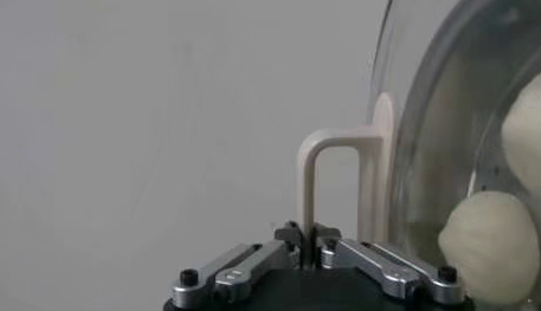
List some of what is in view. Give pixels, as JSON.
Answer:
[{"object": "glass lid", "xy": [436, 97]}]

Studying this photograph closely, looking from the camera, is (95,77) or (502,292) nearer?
(502,292)

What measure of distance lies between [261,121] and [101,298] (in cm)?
33.5

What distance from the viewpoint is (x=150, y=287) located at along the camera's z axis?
0.555 meters

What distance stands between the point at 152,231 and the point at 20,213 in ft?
0.609

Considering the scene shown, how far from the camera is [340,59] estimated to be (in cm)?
52.7

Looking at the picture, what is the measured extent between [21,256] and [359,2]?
0.588 meters

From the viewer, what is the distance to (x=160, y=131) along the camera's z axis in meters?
0.538

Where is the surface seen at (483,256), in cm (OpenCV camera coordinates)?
(13.9, 6.6, 25.0)

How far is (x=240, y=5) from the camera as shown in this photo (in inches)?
20.68

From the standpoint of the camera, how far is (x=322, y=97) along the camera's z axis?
1.740ft

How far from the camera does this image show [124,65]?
534mm

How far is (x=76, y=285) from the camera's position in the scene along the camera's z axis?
560 mm

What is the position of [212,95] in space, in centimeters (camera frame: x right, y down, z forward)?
(-7.9, -8.3, 53.3)

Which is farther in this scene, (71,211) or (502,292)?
(71,211)

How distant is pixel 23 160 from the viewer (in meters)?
0.548

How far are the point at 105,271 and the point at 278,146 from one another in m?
0.299

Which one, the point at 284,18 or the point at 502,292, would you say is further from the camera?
the point at 284,18
